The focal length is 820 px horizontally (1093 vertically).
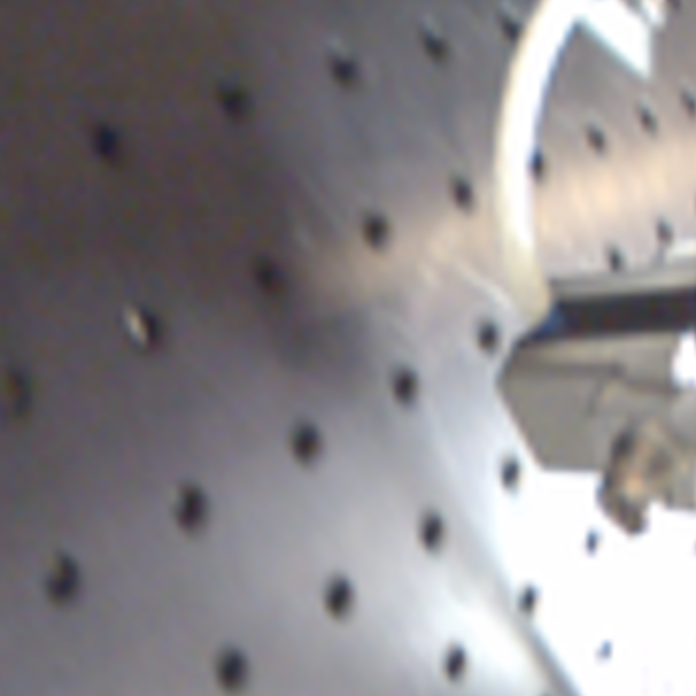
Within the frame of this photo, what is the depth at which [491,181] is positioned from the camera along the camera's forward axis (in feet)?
0.579

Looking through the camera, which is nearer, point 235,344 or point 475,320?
point 235,344

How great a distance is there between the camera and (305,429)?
162 millimetres

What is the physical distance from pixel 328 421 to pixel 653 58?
0.130 metres

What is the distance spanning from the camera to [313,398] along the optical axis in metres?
0.151

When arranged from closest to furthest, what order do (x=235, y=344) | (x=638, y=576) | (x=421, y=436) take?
(x=235, y=344) → (x=421, y=436) → (x=638, y=576)

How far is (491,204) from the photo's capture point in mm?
176

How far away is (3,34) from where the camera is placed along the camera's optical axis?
0.387ft

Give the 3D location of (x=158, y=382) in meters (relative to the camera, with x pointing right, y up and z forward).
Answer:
(-0.032, -0.004, 0.134)

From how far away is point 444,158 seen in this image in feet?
0.554

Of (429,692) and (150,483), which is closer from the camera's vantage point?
(150,483)

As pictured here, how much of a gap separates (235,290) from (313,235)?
1.8cm

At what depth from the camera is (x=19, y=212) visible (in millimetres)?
120

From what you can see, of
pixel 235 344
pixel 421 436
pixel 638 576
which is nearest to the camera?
pixel 235 344

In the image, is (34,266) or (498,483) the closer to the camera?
(34,266)

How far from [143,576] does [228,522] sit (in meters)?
0.017

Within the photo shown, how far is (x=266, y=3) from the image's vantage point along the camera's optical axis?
14.5 cm

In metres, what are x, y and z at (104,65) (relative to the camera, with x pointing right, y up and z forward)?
(-0.040, 0.035, 0.128)

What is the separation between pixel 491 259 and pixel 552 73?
0.041 metres

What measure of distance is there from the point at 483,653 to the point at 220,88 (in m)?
0.108

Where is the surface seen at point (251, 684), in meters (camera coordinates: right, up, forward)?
(-0.018, -0.047, 0.145)

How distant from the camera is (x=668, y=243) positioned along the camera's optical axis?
0.219 metres

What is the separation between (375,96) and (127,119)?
0.169ft
